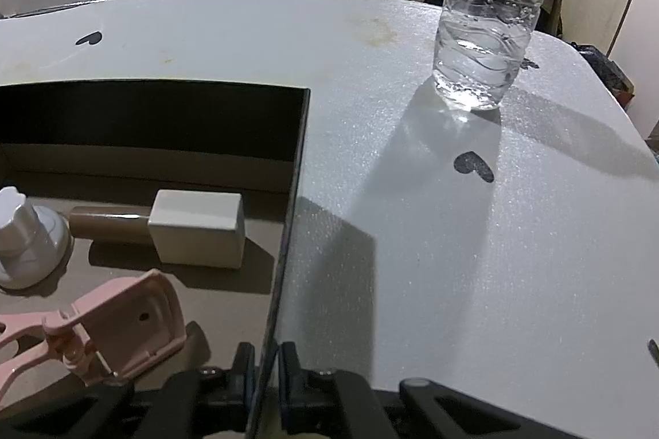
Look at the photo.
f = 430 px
1. Quick check: width of the white cube at [194, 227] in cm?
4.1 cm.
